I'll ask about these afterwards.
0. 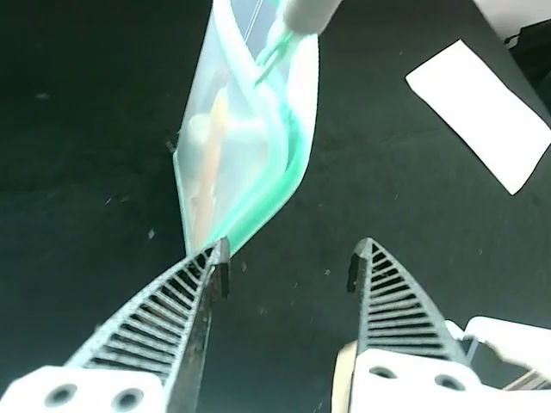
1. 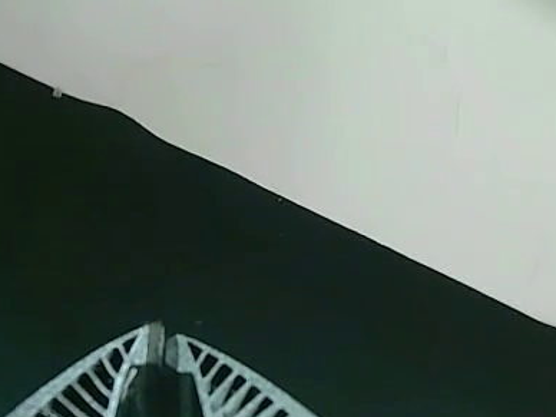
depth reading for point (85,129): 41.4 centimeters
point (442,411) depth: 35.8 centimeters
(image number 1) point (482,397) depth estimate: 36.4 centimeters
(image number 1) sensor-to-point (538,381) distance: 36.9 centimeters
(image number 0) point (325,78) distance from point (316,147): 12.3 centimeters
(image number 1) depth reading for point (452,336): 40.1 centimeters
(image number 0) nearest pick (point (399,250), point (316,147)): point (399,250)
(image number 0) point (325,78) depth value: 52.4 centimeters
